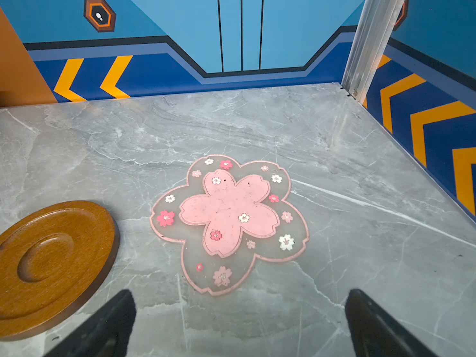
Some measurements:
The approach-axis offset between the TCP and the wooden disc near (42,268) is 7 centimeters.
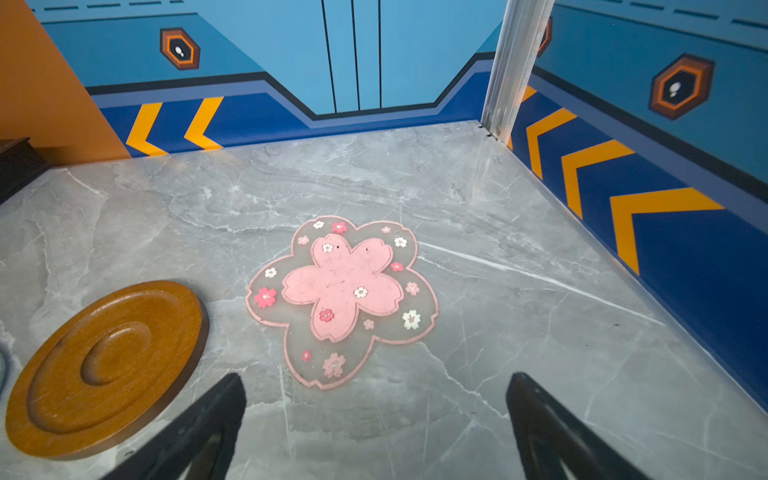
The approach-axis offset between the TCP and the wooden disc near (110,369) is 6 centimeters.
